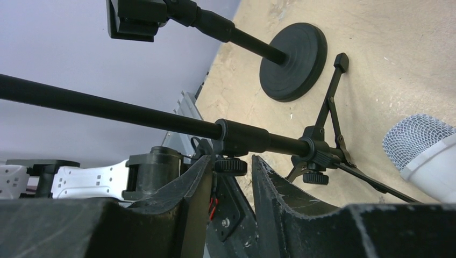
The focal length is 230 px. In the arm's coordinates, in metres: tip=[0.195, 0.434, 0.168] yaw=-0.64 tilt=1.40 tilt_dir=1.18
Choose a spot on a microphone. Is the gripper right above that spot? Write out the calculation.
Microphone: at (420, 140)
Going straight down, the gripper lands at: (229, 173)
Gap right in the image ≈ 0.077 m
Gap up in the image ≈ 0.022 m
Image right, in the arm's axes = (cos(yaw), sin(yaw)) = (cos(-0.64), sin(-0.64)) = (0.802, -0.597)
Image up, in the arm's axes = (-sin(yaw), cos(yaw)) = (0.597, 0.802)
Move = gap right × image right + gap up × image up = 0.077 × (0.802, -0.597) + 0.022 × (0.597, 0.802) = (0.075, -0.028) m
Goal = tip + move = (0.195, 0.434) + (0.075, -0.028) = (0.270, 0.406) m
Distance to move = √(0.075² + (-0.028)²) = 0.080 m
Lined up (within 0.02 m)? 0.080 ≥ 0.02, so no
